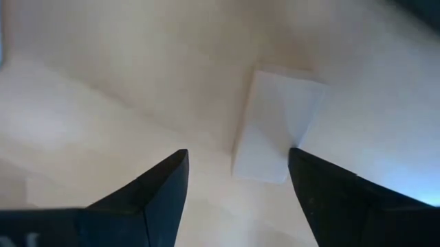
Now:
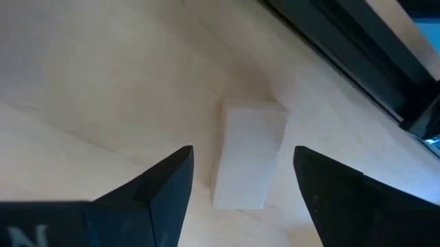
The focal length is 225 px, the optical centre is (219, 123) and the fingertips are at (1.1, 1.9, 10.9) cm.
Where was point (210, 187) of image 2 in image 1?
[232, 154]
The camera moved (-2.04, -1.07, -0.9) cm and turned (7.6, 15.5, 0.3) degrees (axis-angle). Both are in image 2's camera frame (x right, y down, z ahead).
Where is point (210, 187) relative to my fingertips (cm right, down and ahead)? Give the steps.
Match in image 1: (232, 154)
Lens distortion: small
Corrected for the turn = (232, 154) rotated by (-7.6, -15.5, -0.3) degrees = (170, 186)
Shift in x = 170 − 210 = -40 px
Pixels from centre = 170 − 219 = -49 px
Depth = (focal length × move right − pixels from centre × move ahead) ÷ shift = (225 × (-2.04) − (-49) × (-0.9)) ÷ (-40) = (-459 − 44.1) ÷ (-40) = -503.1 ÷ (-40) = 12.6 cm
Right of the camera = (x − centre x) × depth ÷ focal length = (210 − 219) × 12.6 ÷ 225 = -0.5 cm
Down from the camera = (y − centre y) × depth ÷ focal length = (187 − 123) × 12.6 ÷ 225 = 3.6 cm
From the fingertips = (right, down, depth) − fingertips = (-0.5, 3.6, 12.6) − (1.1, 1.9, 10.9) = (-1.6, 1.7, 1.7) cm
Between the fingers? no
